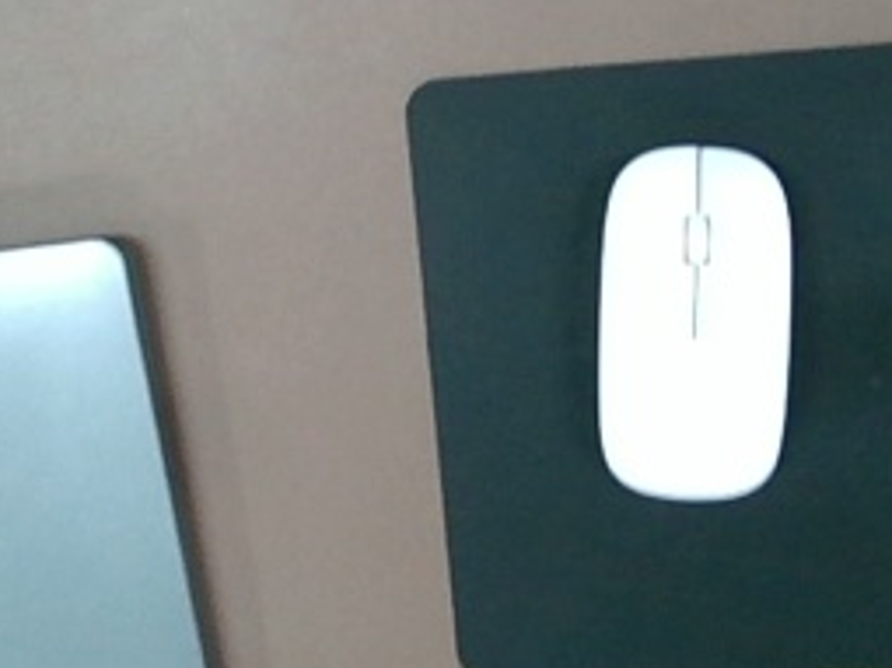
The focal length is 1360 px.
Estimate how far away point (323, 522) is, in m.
0.469
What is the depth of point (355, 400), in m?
0.459
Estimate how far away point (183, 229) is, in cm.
45.3
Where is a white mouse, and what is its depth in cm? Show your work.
Pixel: (697, 243)
Endpoints: (694, 145), (694, 501)
Span in pixels = 501 − 145 = 356 px
Actual span ≈ 11.4 cm
Distance = focal length × actual span / span in pixels = 1360 × 11.4 / 356 = 43.6 cm
